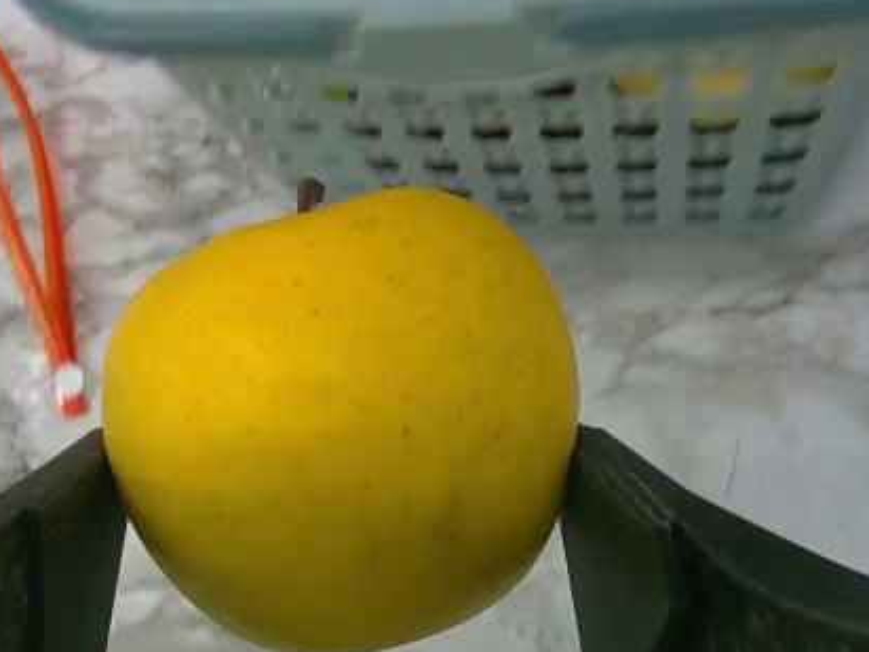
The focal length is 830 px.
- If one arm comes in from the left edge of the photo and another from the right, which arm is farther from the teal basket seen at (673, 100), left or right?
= left
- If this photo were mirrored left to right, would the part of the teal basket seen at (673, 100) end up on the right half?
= no
